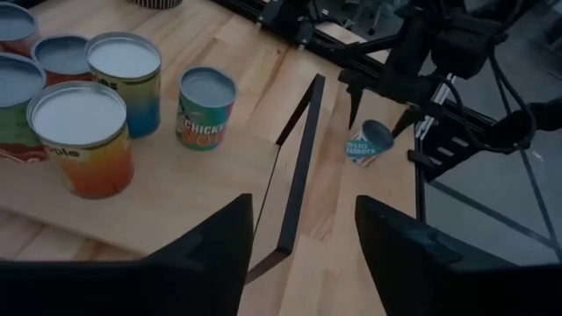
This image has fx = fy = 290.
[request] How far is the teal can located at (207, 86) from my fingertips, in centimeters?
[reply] 25 centimeters in a straight line.
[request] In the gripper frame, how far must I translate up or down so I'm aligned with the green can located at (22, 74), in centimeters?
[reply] Shift 4 centimeters up.
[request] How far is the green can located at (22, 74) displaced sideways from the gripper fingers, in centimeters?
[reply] Estimate: 24 centimeters left.
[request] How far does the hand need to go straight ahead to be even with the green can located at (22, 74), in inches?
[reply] About 6 inches along the axis.
